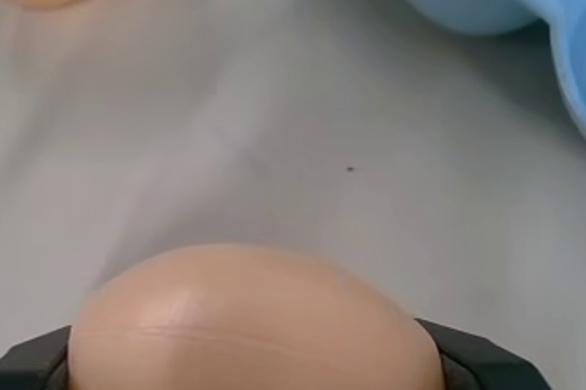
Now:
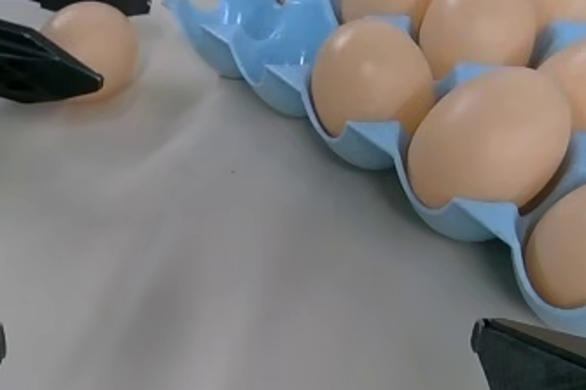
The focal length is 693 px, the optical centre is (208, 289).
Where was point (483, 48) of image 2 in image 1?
out of view
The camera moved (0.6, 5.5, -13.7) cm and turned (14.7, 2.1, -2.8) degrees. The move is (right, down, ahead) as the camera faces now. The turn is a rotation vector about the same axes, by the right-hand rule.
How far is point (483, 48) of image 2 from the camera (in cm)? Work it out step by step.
In image 1: out of view, so can't triangulate
Depth ≈ 24.1 cm
